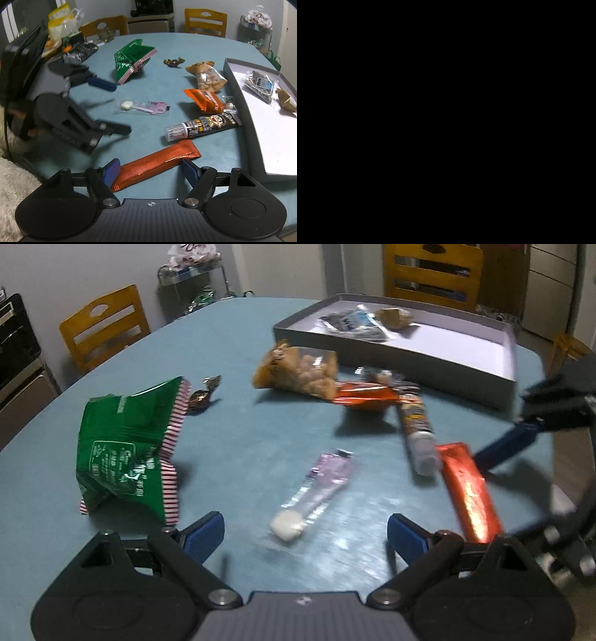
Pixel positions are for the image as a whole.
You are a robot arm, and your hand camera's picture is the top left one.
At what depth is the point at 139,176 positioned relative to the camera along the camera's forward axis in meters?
0.153

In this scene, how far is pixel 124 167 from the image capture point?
0.159m

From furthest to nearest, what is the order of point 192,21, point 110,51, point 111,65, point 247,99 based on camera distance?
point 192,21, point 110,51, point 111,65, point 247,99

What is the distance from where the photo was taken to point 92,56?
0.508 meters

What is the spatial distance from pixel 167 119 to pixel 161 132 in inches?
1.01

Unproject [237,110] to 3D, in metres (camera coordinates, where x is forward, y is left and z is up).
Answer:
(0.208, -0.149, 0.030)

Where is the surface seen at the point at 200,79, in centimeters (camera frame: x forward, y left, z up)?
(25.4, -9.6, 9.5)

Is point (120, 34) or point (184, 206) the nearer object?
point (184, 206)

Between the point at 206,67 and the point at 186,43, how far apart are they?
12.07 inches

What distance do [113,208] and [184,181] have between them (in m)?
0.121

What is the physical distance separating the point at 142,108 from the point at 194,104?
0.307 ft

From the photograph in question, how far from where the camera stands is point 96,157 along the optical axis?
192 mm

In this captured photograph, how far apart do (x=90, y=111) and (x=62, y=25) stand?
740mm

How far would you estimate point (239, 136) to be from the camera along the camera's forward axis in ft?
0.597

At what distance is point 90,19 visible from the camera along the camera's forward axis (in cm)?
125.2

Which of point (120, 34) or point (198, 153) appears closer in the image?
point (198, 153)

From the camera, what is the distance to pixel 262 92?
215 millimetres

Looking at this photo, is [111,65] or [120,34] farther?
[120,34]

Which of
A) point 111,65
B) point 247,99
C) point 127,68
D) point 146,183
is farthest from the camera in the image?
point 111,65

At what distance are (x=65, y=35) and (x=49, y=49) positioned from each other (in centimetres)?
12.6

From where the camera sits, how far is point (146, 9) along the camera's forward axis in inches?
41.34

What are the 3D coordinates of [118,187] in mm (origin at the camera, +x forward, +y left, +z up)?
(150, 41, -72)

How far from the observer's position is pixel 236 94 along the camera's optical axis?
218 millimetres
